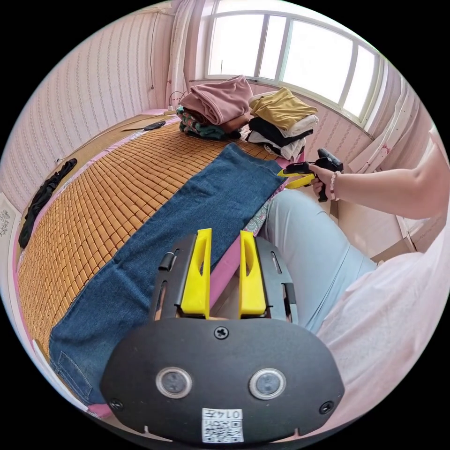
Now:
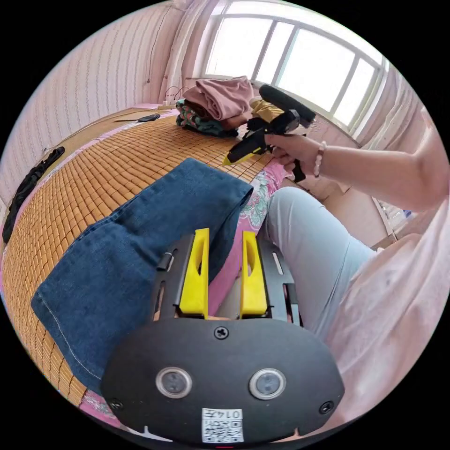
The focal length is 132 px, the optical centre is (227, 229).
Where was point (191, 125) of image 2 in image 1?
[194, 131]
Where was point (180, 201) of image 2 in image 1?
[177, 213]
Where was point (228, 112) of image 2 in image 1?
[225, 115]
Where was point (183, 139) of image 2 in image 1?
[186, 147]
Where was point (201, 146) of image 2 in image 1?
[201, 153]
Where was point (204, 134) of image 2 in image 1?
[206, 139]
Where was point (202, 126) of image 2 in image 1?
[202, 131]
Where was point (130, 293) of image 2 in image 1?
[132, 295]
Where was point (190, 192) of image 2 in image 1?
[186, 203]
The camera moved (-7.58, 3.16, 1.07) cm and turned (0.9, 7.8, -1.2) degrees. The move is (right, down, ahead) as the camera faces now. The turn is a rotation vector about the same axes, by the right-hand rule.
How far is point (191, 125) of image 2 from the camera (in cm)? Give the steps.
Match in image 1: (194, 131)
Lens distortion: too large to triangulate
Depth ≈ 70.5 cm
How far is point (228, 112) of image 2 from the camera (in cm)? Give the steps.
Match in image 1: (225, 115)
Lens distortion: too large to triangulate
Depth ≈ 57.2 cm
